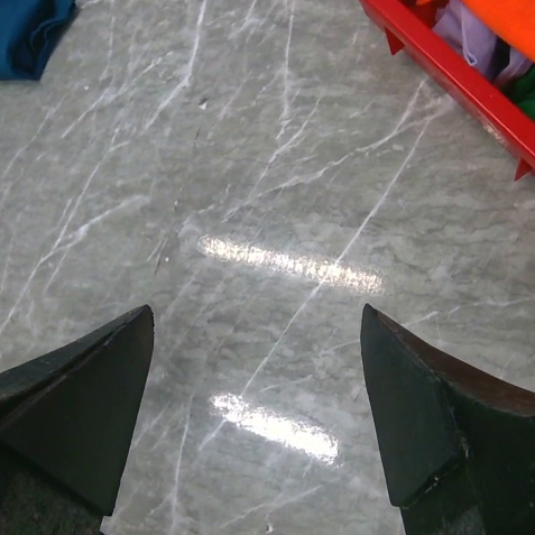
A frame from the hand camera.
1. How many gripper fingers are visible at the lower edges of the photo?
Two gripper fingers are visible.
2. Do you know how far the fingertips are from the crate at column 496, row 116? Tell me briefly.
The separation between the fingertips and the crate at column 496, row 116 measures 0.197 m.
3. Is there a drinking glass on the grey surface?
No, there is no drinking glass on the grey surface.
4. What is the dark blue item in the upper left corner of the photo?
A piece of folded fabric
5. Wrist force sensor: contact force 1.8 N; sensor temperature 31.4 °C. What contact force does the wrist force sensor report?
The wrist force sensor reports a contact force of 1.8 N.
